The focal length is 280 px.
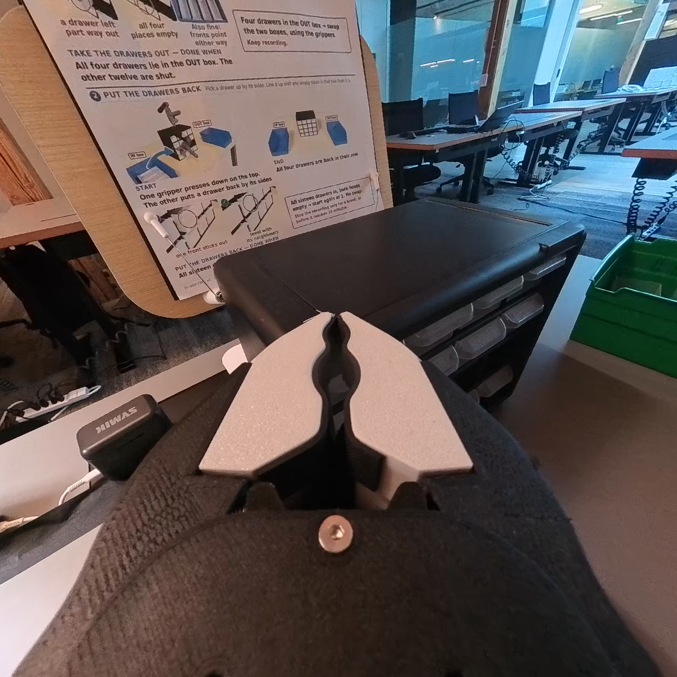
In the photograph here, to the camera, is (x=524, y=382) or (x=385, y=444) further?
(x=524, y=382)

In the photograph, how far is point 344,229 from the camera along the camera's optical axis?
0.252 meters

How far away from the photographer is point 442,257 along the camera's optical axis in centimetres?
19.6

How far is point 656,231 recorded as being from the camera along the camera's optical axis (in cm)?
234.8

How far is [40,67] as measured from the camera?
0.200 metres

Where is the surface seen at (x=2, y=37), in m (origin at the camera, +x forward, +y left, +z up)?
(0.188, 0.222, 0.200)

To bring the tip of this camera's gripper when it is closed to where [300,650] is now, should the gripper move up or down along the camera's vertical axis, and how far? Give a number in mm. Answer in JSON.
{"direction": "down", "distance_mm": 51}

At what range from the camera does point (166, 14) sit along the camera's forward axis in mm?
225

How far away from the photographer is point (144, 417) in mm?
308

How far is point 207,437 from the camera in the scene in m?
0.071

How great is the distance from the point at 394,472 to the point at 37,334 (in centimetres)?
278.8

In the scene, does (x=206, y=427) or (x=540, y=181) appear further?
(x=540, y=181)

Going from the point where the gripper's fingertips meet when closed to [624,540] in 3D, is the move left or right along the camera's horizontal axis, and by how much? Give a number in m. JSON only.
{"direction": "right", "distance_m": 0.241}

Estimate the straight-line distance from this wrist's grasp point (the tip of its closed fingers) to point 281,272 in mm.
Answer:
76

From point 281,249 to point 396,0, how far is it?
6.213 metres

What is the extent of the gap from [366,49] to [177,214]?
28.3 cm

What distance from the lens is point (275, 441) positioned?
0.070m

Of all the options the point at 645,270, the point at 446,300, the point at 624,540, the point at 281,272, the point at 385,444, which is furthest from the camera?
the point at 645,270

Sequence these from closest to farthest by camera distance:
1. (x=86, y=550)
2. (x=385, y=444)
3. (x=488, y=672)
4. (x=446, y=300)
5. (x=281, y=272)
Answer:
(x=488, y=672)
(x=385, y=444)
(x=446, y=300)
(x=281, y=272)
(x=86, y=550)

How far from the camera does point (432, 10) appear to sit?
4.004 meters

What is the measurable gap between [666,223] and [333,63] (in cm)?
363.9

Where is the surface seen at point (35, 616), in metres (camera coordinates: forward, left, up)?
(0.231, 0.247, -0.227)

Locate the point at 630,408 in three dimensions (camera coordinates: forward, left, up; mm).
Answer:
(333, -343, -82)

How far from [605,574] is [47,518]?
0.511 meters

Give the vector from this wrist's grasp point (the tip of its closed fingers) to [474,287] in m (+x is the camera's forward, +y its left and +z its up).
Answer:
(0.030, -0.084, 0.022)

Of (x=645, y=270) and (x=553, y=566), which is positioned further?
(x=645, y=270)

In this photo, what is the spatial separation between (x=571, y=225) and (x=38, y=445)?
2.030 ft
